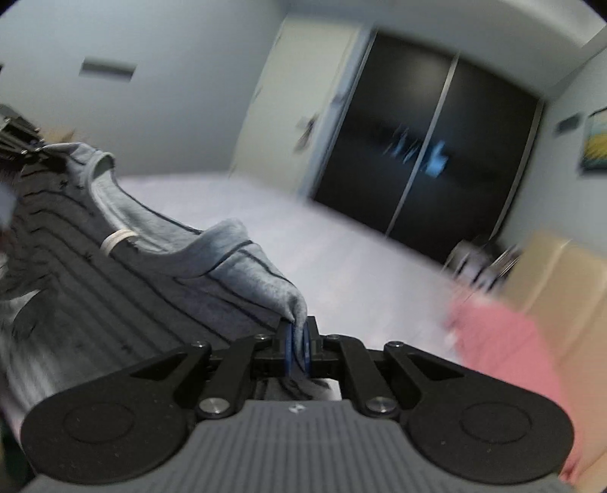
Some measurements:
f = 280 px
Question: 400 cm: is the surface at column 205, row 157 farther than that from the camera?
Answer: nope

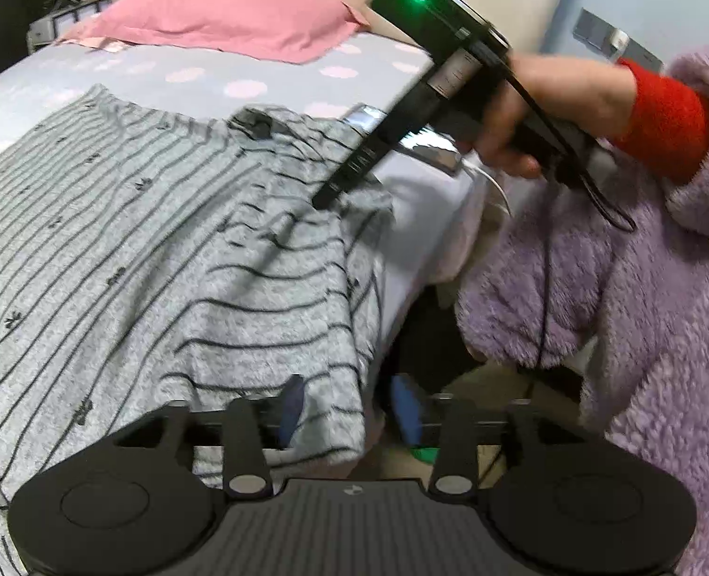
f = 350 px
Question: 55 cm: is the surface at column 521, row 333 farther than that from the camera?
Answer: nope

